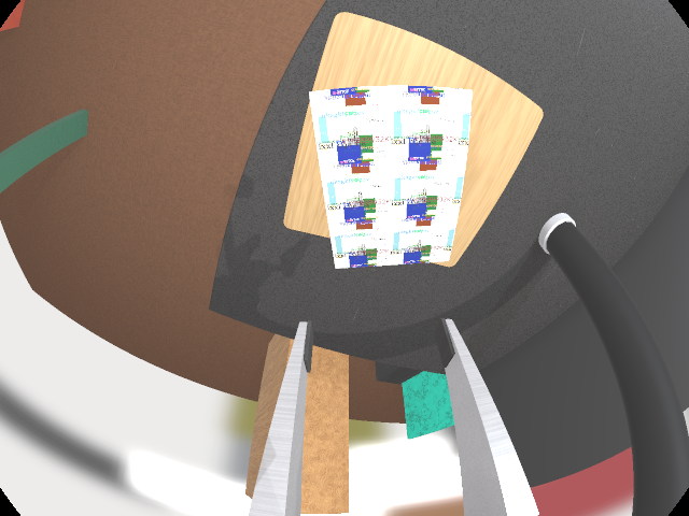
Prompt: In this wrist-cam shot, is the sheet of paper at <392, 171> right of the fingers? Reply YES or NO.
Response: YES

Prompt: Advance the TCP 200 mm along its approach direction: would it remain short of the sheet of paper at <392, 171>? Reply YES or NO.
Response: YES

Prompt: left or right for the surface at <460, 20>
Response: Right

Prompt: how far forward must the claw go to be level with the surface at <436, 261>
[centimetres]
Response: About 27.3 cm

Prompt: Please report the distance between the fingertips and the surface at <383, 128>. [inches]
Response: About 10.6 in

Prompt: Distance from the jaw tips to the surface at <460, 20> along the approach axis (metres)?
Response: About 0.255 m

